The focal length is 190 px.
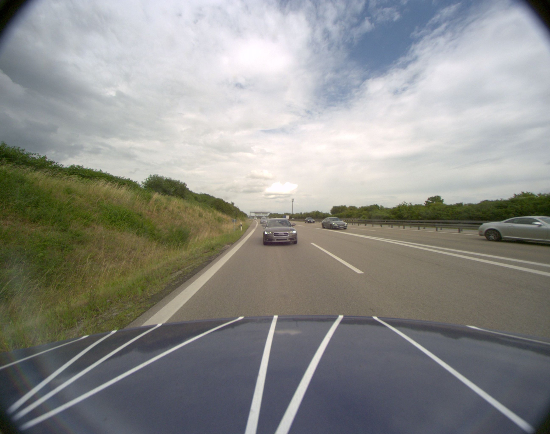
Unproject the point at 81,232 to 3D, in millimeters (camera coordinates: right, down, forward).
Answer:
(-8200, 587, 8139)

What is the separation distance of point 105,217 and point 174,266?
20.3 ft

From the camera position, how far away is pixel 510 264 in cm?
598

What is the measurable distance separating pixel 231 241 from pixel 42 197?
8.75 m

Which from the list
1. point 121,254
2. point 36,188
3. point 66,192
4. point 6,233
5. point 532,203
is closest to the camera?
point 6,233

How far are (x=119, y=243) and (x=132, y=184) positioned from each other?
2093 centimetres

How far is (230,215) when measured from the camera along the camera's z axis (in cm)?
5746

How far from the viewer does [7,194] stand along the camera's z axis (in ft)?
22.6

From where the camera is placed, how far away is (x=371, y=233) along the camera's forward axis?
57.0 feet

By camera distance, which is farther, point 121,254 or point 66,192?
point 66,192

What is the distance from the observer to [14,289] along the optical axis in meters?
4.50

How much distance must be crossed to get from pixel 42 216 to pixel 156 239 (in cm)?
459

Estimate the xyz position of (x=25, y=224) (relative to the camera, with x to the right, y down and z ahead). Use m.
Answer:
(-8.75, 0.18, 6.75)

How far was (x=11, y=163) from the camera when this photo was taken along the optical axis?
1430 cm

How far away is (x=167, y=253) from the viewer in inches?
424

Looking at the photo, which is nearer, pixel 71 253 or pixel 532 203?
pixel 71 253

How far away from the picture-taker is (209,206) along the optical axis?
4253 centimetres

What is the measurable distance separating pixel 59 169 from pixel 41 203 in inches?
596

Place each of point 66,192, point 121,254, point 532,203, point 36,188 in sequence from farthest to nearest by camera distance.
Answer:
point 532,203, point 66,192, point 36,188, point 121,254

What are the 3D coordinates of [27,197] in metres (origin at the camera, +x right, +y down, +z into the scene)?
(-10.09, -0.87, 7.84)

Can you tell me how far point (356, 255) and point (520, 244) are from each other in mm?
9873

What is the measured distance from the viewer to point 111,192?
14255 millimetres
